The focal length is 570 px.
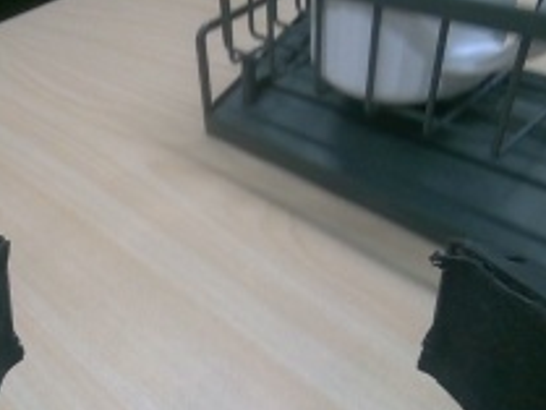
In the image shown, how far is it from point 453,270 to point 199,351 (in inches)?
5.39

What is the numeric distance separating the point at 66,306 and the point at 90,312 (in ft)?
0.037

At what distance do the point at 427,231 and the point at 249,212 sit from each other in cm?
7.9

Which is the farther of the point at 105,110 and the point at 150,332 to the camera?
the point at 105,110

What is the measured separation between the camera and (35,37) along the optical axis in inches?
17.90

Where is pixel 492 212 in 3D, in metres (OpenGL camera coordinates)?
(0.086, -0.004, -0.248)

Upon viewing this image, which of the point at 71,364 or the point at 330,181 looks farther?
the point at 330,181

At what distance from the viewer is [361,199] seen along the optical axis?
0.275 meters

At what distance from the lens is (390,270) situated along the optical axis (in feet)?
0.815

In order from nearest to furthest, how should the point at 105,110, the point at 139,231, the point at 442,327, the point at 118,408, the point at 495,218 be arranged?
the point at 442,327
the point at 118,408
the point at 495,218
the point at 139,231
the point at 105,110

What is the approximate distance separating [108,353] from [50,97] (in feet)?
0.737

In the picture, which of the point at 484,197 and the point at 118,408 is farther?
the point at 484,197

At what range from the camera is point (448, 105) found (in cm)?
27.6

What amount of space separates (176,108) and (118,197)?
0.091 metres

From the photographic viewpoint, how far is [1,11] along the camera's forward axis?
751mm

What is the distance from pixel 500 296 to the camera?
0.089 m

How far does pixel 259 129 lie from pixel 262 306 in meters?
0.111

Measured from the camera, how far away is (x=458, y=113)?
0.841 feet

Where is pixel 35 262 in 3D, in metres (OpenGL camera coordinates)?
(-0.111, -0.027, -0.252)

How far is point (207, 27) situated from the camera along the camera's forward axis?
0.978ft

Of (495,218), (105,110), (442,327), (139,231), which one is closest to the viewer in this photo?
(442,327)

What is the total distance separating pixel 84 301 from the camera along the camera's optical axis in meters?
0.233

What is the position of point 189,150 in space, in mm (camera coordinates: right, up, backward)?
(-48, 31, -319)
